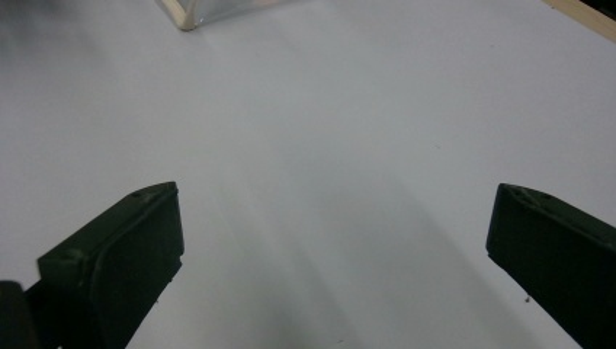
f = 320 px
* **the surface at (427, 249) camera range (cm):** 16.9
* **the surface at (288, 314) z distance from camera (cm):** 14.7
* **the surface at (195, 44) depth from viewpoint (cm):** 23.9
